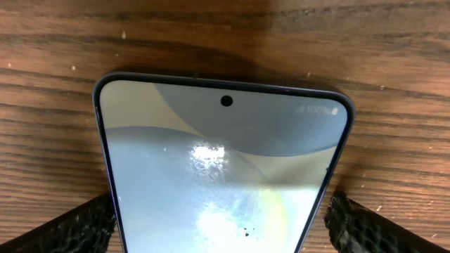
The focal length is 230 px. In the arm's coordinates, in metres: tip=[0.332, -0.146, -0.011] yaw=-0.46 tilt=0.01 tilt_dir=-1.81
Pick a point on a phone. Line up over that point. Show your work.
Phone: at (225, 175)
Where the gripper would land: (223, 207)
Gap right in the image ≈ 0.001 m
Gap up in the image ≈ 0.021 m
Image right, in the arm's axes = (cos(yaw), sin(yaw)) = (cos(-0.46), sin(-0.46)) = (0.896, -0.444)
Image up, in the arm's axes = (-sin(yaw), cos(yaw)) = (0.444, 0.896)
Move = gap right × image right + gap up × image up = 0.001 × (0.896, -0.444) + 0.021 × (0.444, 0.896) = (0.010, 0.018) m
New position = tip + move = (0.332, -0.146) + (0.010, 0.018) = (0.342, -0.128) m
Distance to move = √(0.010² + 0.018²) = 0.021 m
Lined up to begin with (within 0.02 m)? 0.021 ≥ 0.02, so no
